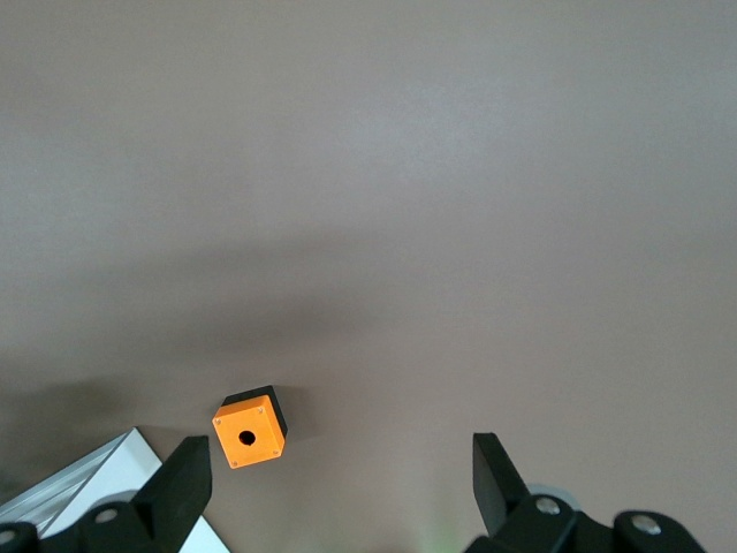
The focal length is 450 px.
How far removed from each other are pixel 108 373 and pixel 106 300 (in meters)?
0.108

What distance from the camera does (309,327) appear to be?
24.40 inches

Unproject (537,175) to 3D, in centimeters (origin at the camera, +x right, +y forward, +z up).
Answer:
(21.8, 58.2, 13.5)

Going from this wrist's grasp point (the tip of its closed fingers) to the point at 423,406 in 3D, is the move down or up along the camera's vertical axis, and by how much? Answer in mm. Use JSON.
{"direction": "down", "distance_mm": 126}

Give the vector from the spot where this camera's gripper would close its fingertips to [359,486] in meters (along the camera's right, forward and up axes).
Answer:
(-0.006, 0.511, -0.257)

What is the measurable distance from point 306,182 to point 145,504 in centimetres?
49.9

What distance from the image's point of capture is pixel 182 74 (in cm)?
54.7

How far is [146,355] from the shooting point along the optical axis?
2.040ft

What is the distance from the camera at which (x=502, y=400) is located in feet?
2.131

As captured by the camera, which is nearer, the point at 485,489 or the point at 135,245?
the point at 485,489

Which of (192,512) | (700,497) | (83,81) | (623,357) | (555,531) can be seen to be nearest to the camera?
(555,531)

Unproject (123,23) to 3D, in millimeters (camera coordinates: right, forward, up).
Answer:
(-299, 534, 308)

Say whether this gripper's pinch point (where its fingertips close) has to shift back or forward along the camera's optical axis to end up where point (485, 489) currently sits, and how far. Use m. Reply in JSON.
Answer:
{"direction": "back", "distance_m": 0.023}

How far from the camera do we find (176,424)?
645 mm

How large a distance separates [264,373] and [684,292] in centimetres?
60.4

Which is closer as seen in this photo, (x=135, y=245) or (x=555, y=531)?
(x=555, y=531)

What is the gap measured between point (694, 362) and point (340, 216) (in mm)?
555

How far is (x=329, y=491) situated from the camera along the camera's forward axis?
67.6 centimetres

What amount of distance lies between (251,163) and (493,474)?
527 millimetres

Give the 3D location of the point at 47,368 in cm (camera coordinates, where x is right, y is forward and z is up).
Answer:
(-45.6, 62.2, -12.6)

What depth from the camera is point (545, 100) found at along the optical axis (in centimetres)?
56.3

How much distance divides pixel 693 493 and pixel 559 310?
38.4cm

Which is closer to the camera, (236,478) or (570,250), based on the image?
(570,250)

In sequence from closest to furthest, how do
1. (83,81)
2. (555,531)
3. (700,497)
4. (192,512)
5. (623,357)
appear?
1. (555,531)
2. (192,512)
3. (83,81)
4. (623,357)
5. (700,497)

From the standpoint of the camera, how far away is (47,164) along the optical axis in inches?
22.29

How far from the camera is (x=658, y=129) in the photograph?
1.878ft

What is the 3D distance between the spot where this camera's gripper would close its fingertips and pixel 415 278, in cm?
45.4
